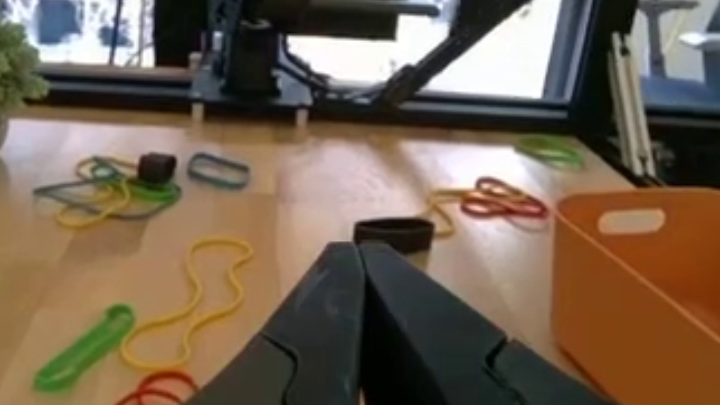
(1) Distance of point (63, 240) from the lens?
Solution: 46.6 cm from the camera.
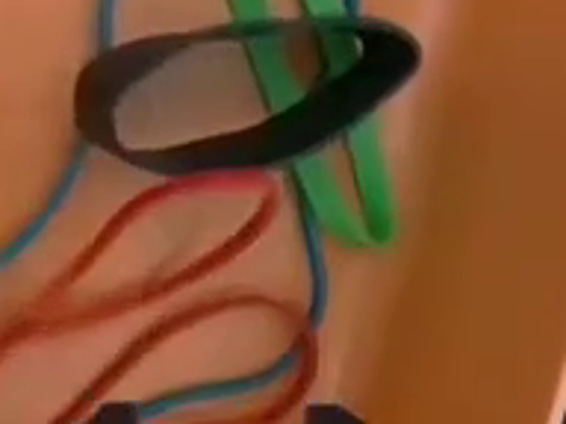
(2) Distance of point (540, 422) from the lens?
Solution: 17.0 cm from the camera.
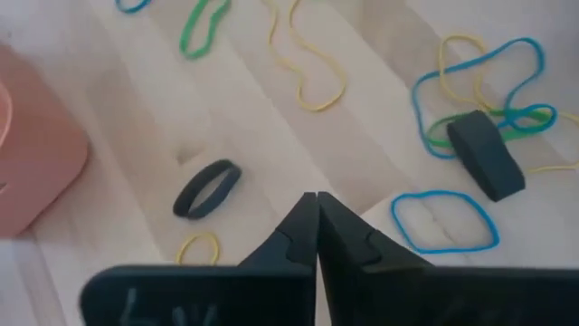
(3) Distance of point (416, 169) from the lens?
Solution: 21.4 cm from the camera.
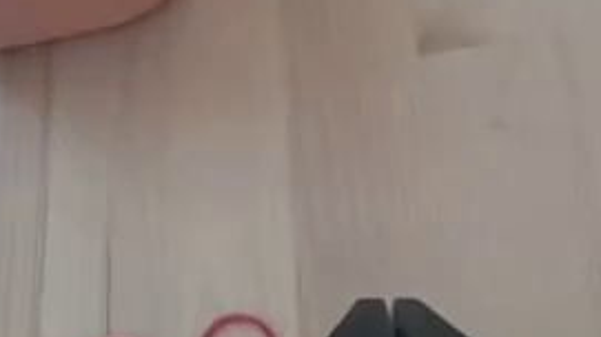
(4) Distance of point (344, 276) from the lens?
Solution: 22.2 cm from the camera.
